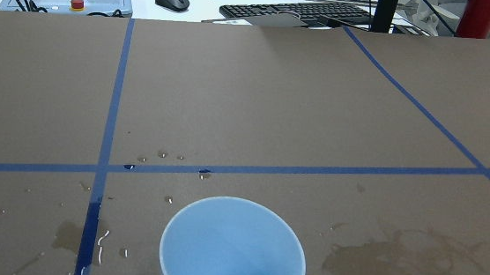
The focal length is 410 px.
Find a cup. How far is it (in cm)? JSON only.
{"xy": [226, 248], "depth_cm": 25.4}
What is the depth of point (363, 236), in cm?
33.9
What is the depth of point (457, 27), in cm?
90.3
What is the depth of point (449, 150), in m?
0.459
